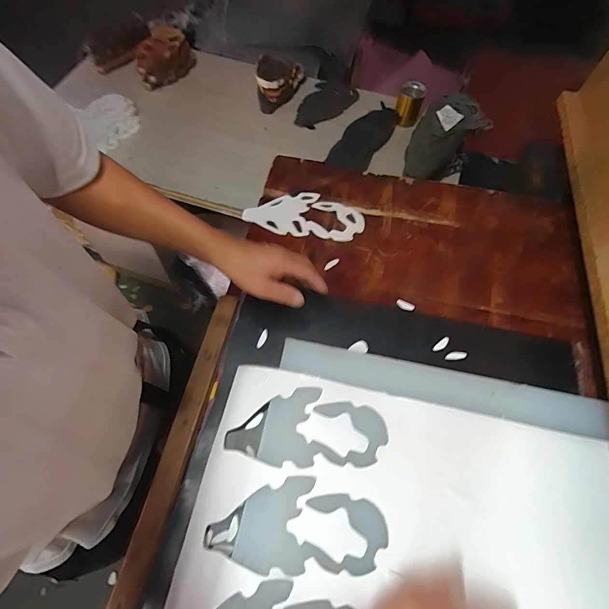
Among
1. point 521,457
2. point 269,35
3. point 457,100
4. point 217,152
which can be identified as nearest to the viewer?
point 521,457

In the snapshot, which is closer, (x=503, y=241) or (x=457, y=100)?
(x=503, y=241)

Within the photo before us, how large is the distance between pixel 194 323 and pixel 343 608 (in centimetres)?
127.4

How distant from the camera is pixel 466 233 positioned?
71.3cm

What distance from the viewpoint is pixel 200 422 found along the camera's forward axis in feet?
1.777

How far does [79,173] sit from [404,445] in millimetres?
514

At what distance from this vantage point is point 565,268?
2.226 feet

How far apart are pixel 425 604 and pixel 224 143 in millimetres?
1053

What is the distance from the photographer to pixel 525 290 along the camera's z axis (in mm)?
655

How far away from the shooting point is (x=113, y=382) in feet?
1.314

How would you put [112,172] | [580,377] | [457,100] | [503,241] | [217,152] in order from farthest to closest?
[217,152], [457,100], [503,241], [580,377], [112,172]

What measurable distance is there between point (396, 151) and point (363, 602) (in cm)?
99.4

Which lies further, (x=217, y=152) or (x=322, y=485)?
(x=217, y=152)

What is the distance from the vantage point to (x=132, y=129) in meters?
1.034

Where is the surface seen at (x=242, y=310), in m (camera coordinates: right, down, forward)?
(-0.105, 0.010, 0.635)

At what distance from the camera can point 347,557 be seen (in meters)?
0.444

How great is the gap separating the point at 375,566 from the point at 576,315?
514mm

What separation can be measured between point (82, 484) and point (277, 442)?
0.233 m

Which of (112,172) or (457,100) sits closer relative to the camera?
(112,172)

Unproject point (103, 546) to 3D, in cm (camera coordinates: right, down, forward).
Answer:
(-30.4, 36.6, 56.2)

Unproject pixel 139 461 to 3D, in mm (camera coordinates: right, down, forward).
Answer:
(-257, 245, 579)

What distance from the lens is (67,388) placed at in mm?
312

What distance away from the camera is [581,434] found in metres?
0.516
